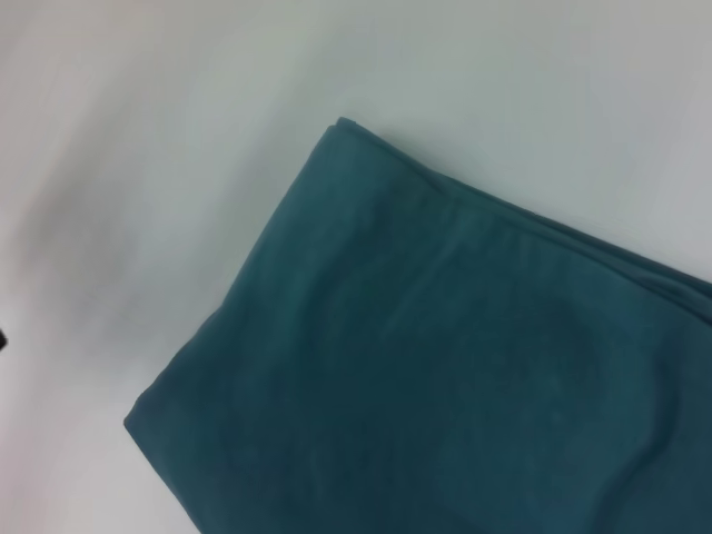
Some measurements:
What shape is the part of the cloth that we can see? It has straight-ish edges that meet at angled corners, like part of a folded polygon.
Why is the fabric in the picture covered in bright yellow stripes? The fabric has no yellow stripes; it is a plain dark teal.
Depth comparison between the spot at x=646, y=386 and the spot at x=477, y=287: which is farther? spot at x=477, y=287
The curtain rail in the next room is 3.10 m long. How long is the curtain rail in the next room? The curtain rail in the next room is 3.10 m long.
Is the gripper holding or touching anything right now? Nothing that can be seen.
